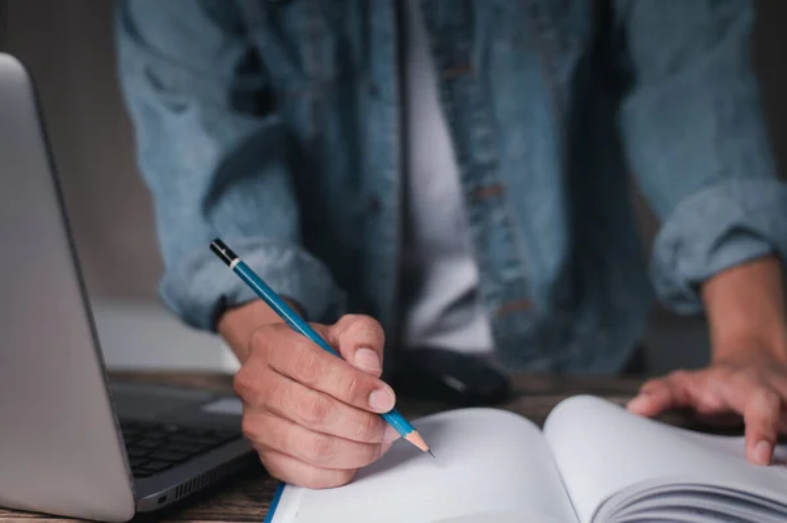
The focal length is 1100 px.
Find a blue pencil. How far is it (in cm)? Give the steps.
Position in the image: (304, 330)
Opposite edges: (213, 241), (433, 456)
Apparent size = √((433 − 213)² + (456 − 241)²) = 308 px
Real size ≈ 15.5 cm
Distance = focal length × real size / apparent size = 1100 × 15.5 / 308 = 55.4 cm
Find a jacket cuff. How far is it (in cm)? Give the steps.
Position in the image: (227, 290)
Opposite edges: (159, 287), (332, 281)
Apparent size = √((332 − 159)² + (287 − 281)²) = 173 px
Real size ≈ 10.6 cm
Distance = focal length × real size / apparent size = 1100 × 10.6 / 173 = 67.4 cm
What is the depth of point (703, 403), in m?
0.64
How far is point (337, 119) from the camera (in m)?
0.89
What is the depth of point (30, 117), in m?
0.42
